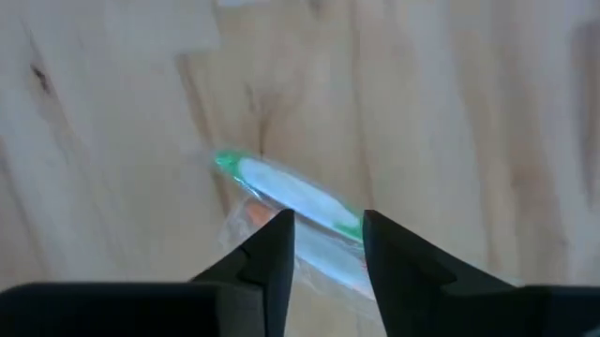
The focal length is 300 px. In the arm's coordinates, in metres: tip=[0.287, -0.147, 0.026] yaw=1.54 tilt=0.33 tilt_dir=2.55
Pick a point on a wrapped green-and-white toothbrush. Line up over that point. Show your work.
Wrapped green-and-white toothbrush: pixel (285, 191)
Going straight down, the gripper lands at: (309, 203)
Error right in the picture ~ -0.011 m
Error up in the picture ~ 0.006 m
Picture right, in the arm's axes = (cos(yaw), sin(yaw)) = (cos(1.54), sin(1.54)) = (0.031, 1.000)
Picture up, in the arm's axes = (-sin(yaw), cos(yaw)) = (-1.000, 0.031)
Move = error right * picture right + error up * picture up = -0.011 * (0.031, 1.000) + 0.006 * (-1.000, 0.031) = (-0.006, -0.011) m
New position = tip + move = (0.287, -0.147) + (-0.006, -0.011) = (0.281, -0.158) m
Distance to move = sqrt((-0.006)**2 + (-0.011)**2) = 0.013 m
Lined up before the move (within 0.02 m)? 0.013 < 0.02, so yes
